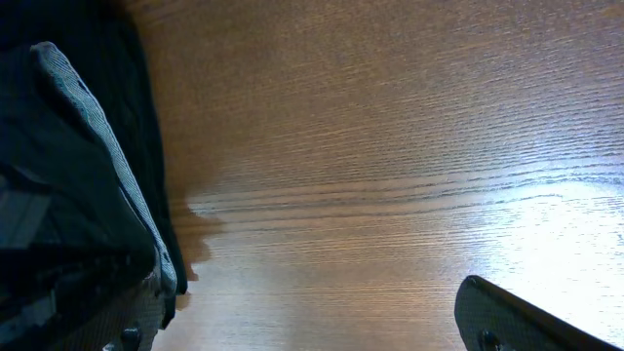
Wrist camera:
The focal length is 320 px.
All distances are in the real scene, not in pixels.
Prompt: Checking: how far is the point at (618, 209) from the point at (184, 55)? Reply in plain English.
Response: Straight-line distance, the point at (618, 209) to the point at (184, 55): 304 mm.

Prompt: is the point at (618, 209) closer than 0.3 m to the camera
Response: Yes.

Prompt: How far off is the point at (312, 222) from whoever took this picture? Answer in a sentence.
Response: Looking through the camera, the point at (312, 222) is about 254 mm away.

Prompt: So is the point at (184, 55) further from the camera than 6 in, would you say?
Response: Yes.

